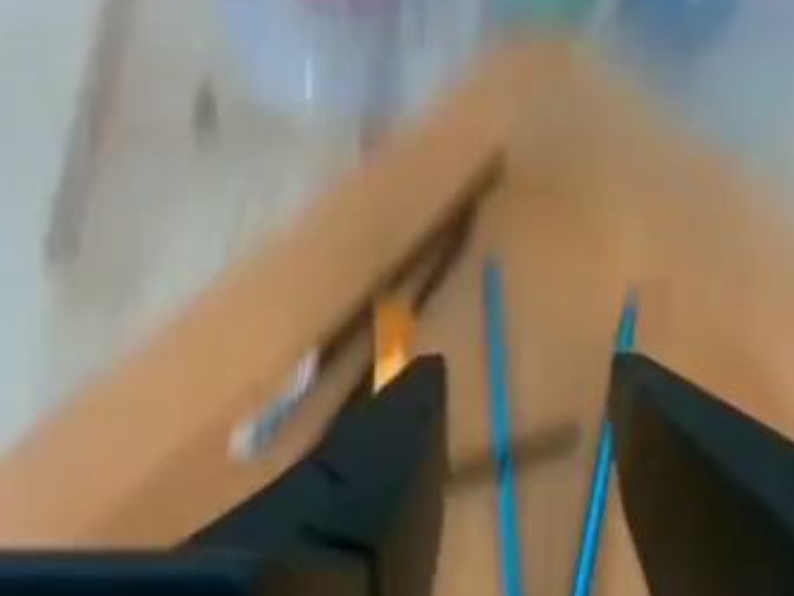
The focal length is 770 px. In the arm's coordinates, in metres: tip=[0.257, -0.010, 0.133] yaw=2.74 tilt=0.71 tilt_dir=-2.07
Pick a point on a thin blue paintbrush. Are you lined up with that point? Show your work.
Thin blue paintbrush: at (628, 315)
Spot straight below the gripper: (454, 470)
Error right in the image ≈ 0.063 m
Error up in the image ≈ 0.055 m
Image right, in the arm's axes = (cos(yaw), sin(yaw)) = (cos(2.74), sin(2.74)) = (-0.920, 0.391)
Image up, in the arm's axes = (-sin(yaw), cos(yaw)) = (-0.391, -0.920)
Move = error right × image right + error up × image up = 0.063 × (-0.920, 0.391) + 0.055 × (-0.391, -0.920) = (-0.079, -0.026) m
New position = tip + move = (0.257, -0.010) + (-0.079, -0.026) = (0.178, -0.036) m
Length of the move = √((-0.079)² + (-0.026)²) = 0.083 m
Lined up (within 0.02 m)? 0.083 ≥ 0.02, so no
